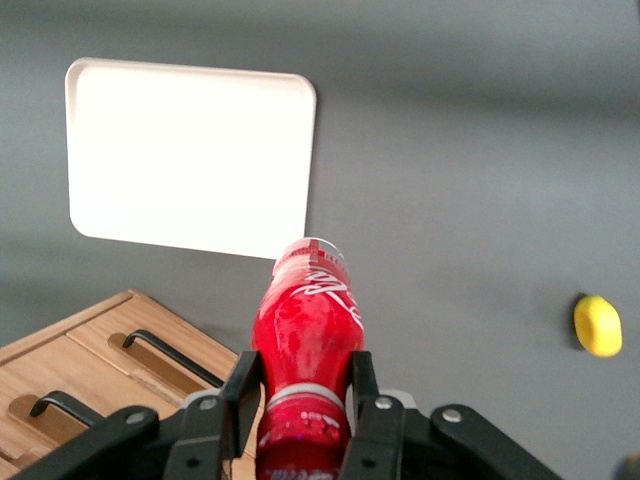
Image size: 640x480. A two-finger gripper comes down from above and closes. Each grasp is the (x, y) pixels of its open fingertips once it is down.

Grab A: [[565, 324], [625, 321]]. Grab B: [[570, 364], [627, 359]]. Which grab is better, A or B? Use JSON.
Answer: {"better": "A", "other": "misses"}

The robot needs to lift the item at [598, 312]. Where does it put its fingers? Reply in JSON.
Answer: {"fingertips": [[567, 330], [624, 321]]}

